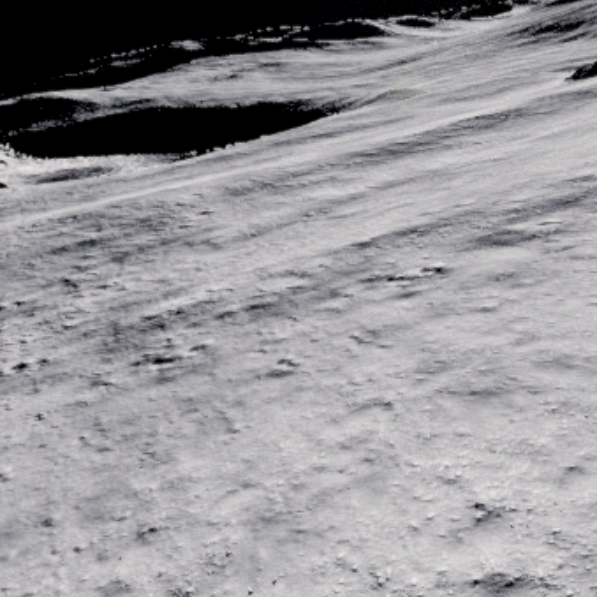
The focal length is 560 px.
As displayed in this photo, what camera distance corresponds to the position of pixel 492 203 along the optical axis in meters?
22.9

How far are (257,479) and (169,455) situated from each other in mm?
2880

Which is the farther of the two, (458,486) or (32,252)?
(32,252)

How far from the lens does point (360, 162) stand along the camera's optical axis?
47.8 meters

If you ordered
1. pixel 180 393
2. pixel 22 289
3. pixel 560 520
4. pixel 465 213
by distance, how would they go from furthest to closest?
pixel 22 289 → pixel 465 213 → pixel 180 393 → pixel 560 520

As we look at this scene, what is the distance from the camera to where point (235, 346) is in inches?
700

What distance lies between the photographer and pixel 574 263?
1436 cm

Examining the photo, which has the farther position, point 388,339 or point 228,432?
point 388,339

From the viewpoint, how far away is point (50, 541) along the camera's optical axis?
39.0 ft

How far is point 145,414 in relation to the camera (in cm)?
1558

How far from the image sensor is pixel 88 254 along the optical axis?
133ft

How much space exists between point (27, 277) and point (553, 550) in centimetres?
3728

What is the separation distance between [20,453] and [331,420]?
8780 millimetres

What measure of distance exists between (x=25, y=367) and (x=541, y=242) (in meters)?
19.2

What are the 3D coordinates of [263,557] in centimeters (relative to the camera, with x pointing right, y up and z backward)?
(-38, -362, -909)

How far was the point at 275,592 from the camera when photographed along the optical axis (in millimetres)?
8378

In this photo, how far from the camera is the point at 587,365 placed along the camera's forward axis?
10063 mm

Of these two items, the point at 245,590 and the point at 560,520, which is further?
the point at 245,590

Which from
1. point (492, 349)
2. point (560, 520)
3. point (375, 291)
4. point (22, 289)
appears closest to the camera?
point (560, 520)

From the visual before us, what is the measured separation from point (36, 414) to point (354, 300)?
9.63 meters

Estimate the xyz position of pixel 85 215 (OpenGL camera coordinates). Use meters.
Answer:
(-17.98, 7.68, -52.80)

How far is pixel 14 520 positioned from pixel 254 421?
4806mm

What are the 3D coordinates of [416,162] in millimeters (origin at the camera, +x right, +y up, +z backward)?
(9311, 10691, -42420)
